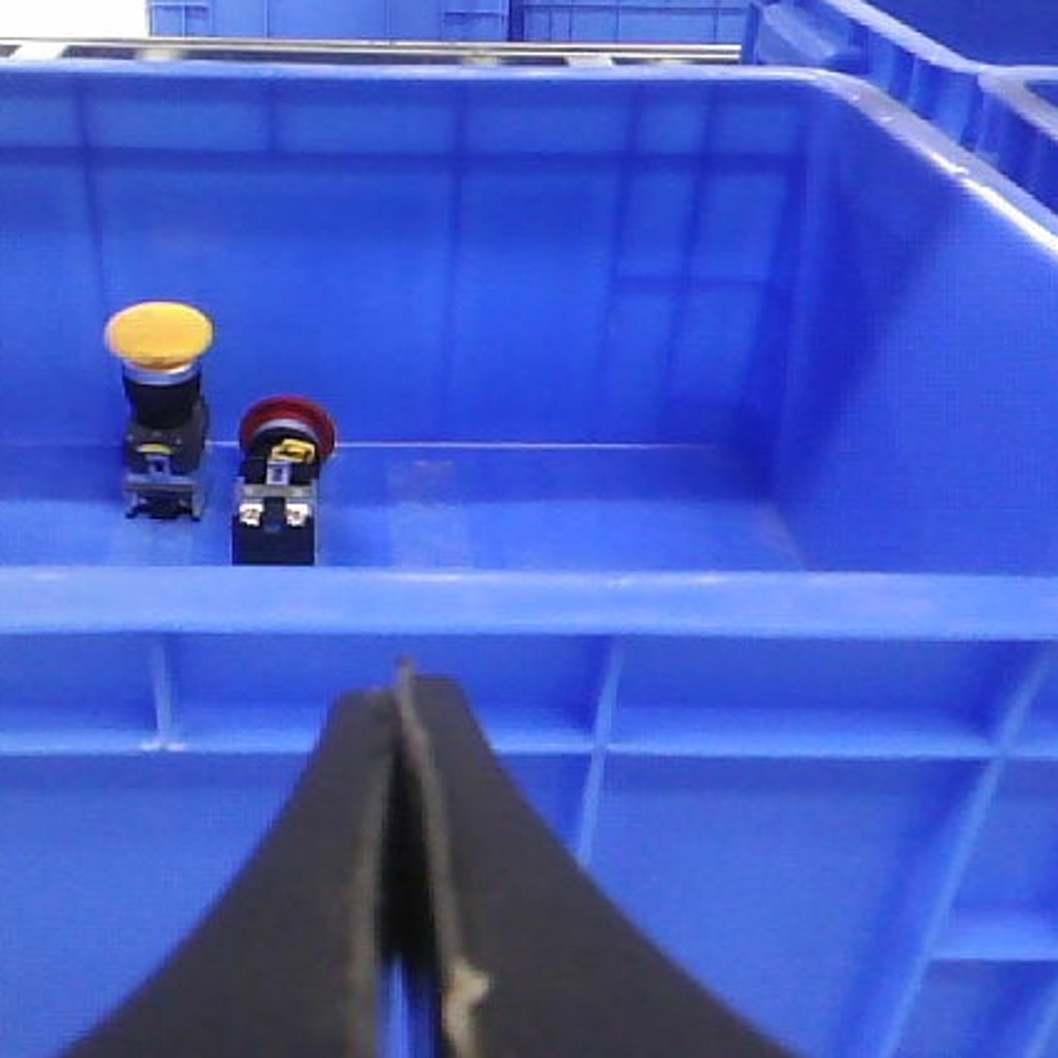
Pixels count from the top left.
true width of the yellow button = 1.4 inches.
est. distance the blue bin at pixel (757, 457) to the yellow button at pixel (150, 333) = 9.5 inches.
